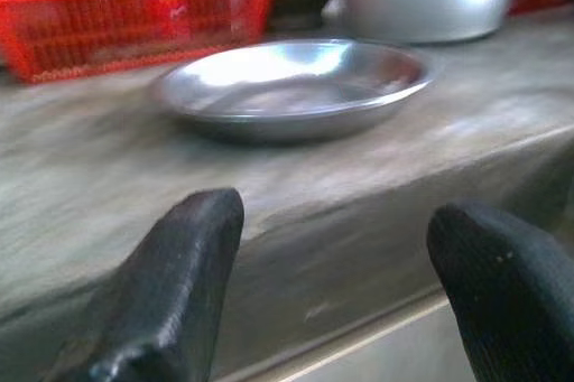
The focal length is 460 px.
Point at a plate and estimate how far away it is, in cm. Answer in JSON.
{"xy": [290, 91], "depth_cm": 34.5}
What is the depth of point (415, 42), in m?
0.495
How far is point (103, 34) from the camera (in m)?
0.449
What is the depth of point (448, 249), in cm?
9.5
